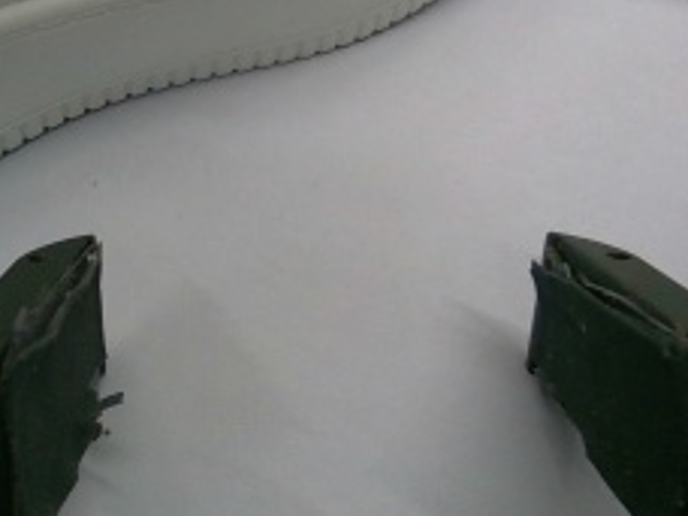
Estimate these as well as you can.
Query: how far is point (119, 294) from point (469, 390) in real life
Result: 6.1 cm
Query: Which lies at a shorter distance from the camera: point (95, 481) or point (433, 251)?
Result: Point (95, 481)
Query: What's the z-distance of point (402, 472) from the camera?
Result: 9.9 cm
Query: Point (469, 390) is less than 20 cm from camera, true? Write 1 for yes and 0 for no.
Result: 1
Query: If I'm looking through this camera, how far away is point (589, 285)?
Result: 8.6 cm
Query: Estimate the camera's range to point (402, 34).
Result: 16.5 cm
Query: How much distance separates the camera from point (119, 294)?
Result: 11.2 cm
Query: Work out how far point (95, 481) is from point (402, 472).
Result: 4.5 cm
